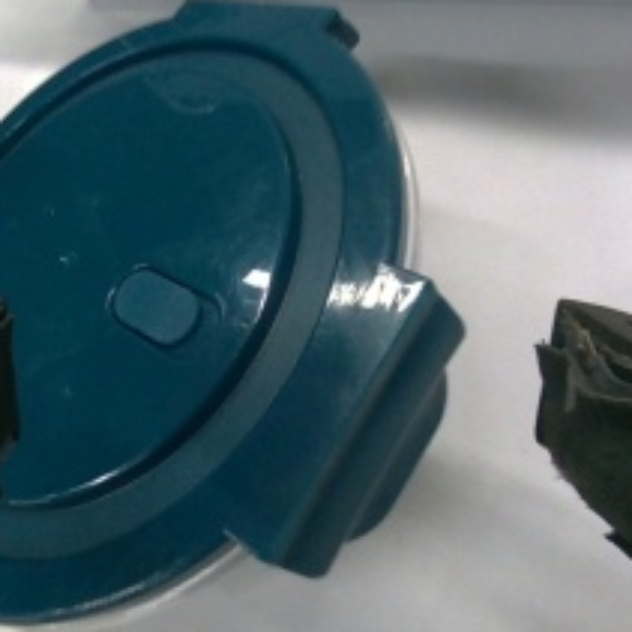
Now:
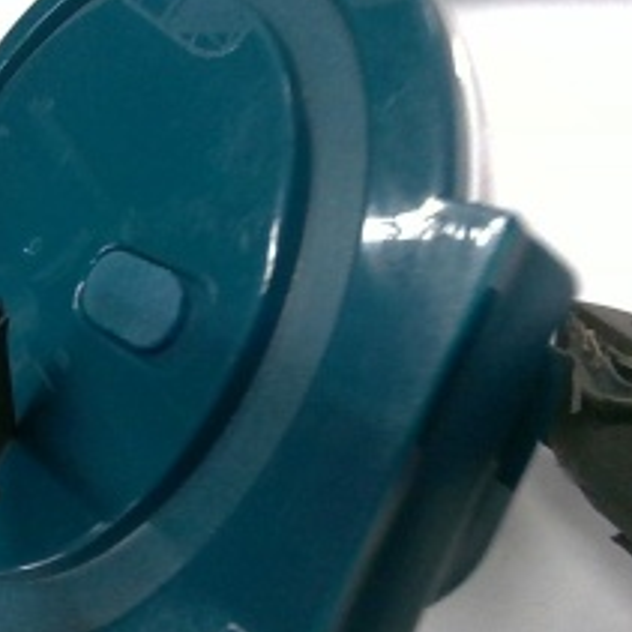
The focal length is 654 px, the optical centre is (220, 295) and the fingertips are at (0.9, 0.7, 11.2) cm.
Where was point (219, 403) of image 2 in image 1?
[216, 389]
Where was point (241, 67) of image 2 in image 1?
[250, 151]
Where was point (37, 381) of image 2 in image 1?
[60, 365]
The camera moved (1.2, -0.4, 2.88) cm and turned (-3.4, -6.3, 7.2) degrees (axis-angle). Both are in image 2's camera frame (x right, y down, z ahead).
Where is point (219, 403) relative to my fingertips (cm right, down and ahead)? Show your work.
In image 1: (216, 389)
Lens distortion: small
Corrected for the turn = (216, 389) rotated by (3.4, 6.3, -7.2) degrees = (297, 345)
Parallax in x = 297 - 219 = 78 px
Pixels from centre = 297 - 220 = 77 px
Depth = (focal length * move right - pixels from centre * move ahead) / parallax = (654 * 1.2 - 77 * 2.88) / 78 = (784.8 - 221.76) / 78 = 563.04 / 78 = 7.2 cm
Right of the camera = (x - centre x) * depth / focal length = (219 - 220) * 7.2 / 654 = 0.0 cm
Down from the camera = (y - centre y) * depth / focal length = (403 - 295) * 7.2 / 654 = 1.2 cm
From the fingertips = (right, down, depth) - fingertips = (0.0, 1.2, 7.2) - (0.9, 0.7, 11.2) = (-0.9, 0.5, -4.0) cm
Between the fingers? maybe
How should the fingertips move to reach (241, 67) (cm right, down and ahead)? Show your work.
In image 1: (250, 151)
Lens distortion: small
Corrected for the turn = (250, 151) rotated by (3.4, 6.3, -7.2) degrees = (302, 101)
Parallax in x = 302 - 241 = 61 px
Pixels from centre = 302 - 220 = 82 px
Depth = (focal length * move right - pixels from centre * move ahead) / parallax = (654 * 1.2 - 82 * 2.88) / 61 = (784.8 - 236.16) / 61 = 548.64 / 61 = 9.0 cm
Right of the camera = (x - centre x) * depth / focal length = (241 - 220) * 9.0 / 654 = 0.3 cm
Down from the camera = (y - centre y) * depth / focal length = (67 - 295) * 9.0 / 654 = -3.1 cm
From the fingertips = (right, down, depth) - fingertips = (0.3, -3.1, 9.0) - (0.9, 0.7, 11.2) = (-0.6, -3.8, -2.2) cm
Between the fingers? no
